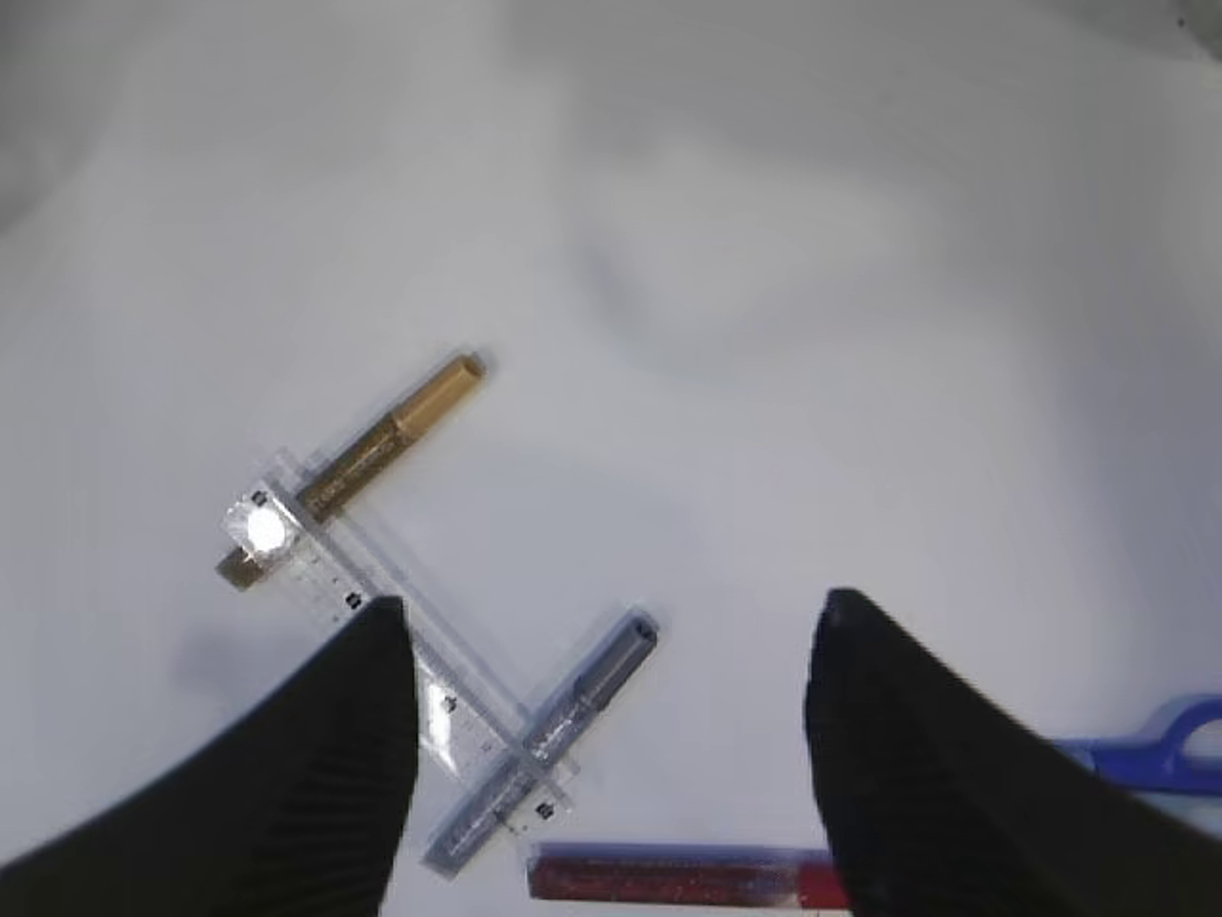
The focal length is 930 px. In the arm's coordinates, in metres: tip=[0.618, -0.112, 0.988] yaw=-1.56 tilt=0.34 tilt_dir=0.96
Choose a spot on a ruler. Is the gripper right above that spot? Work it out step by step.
Ruler: pixel (436, 692)
Going straight down, the gripper lands at: (758, 368)
Error right in the picture: about -0.112 m
Error up in the picture: about -0.124 m
Picture right, in the arm's axes = (cos(yaw), sin(yaw)) = (cos(-1.56), sin(-1.56)) = (0.011, -1.000)
Picture up, in the arm's axes = (-sin(yaw), cos(yaw)) = (1.000, 0.011)
Move = error right * picture right + error up * picture up = -0.112 * (0.011, -1.000) + (-0.124) * (1.000, 0.011) = (-0.125, 0.111) m
Target = tip + move = (0.618, -0.112) + (-0.125, 0.111) = (0.493, -0.001) m
Distance to move = sqrt((-0.125)^2 + 0.111^2) = 0.167 m
Lined up (within 0.02 m)? 0.167 >= 0.02, so no
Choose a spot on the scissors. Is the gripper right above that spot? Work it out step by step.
Scissors: pixel (1142, 765)
Going straight down, the gripper lands at: (758, 368)
Error right in the picture: about 0.121 m
Error up in the picture: about -0.114 m
Picture right, in the arm's axes = (cos(yaw), sin(yaw)) = (cos(-1.56), sin(-1.56)) = (0.011, -1.000)
Picture up, in the arm's axes = (-sin(yaw), cos(yaw)) = (1.000, 0.011)
Move = error right * picture right + error up * picture up = 0.121 * (0.011, -1.000) + (-0.114) * (1.000, 0.011) = (-0.113, -0.122) m
Target = tip + move = (0.618, -0.112) + (-0.113, -0.122) = (0.505, -0.234) m
Distance to move = sqrt((-0.113)^2 + (-0.122)^2) = 0.166 m
Lined up (within 0.02 m)? 0.166 >= 0.02, so no
